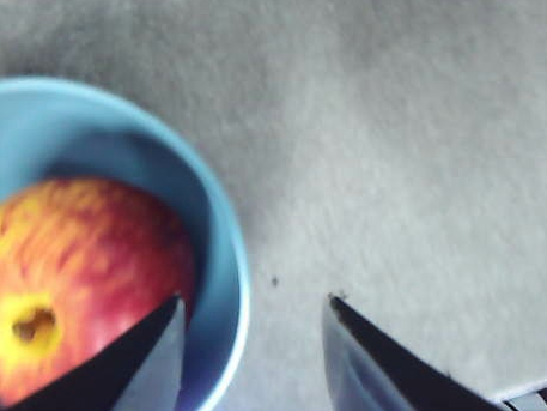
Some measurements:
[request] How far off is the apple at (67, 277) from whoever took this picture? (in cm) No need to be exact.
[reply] Looks like 15 cm.
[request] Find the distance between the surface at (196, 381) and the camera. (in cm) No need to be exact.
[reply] Close to 17 cm.
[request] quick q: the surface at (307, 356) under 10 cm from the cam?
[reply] No
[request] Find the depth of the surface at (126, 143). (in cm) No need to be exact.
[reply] It's about 19 cm away.
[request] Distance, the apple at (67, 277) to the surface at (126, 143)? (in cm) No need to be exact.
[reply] I get 6 cm.
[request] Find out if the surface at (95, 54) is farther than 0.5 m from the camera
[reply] No
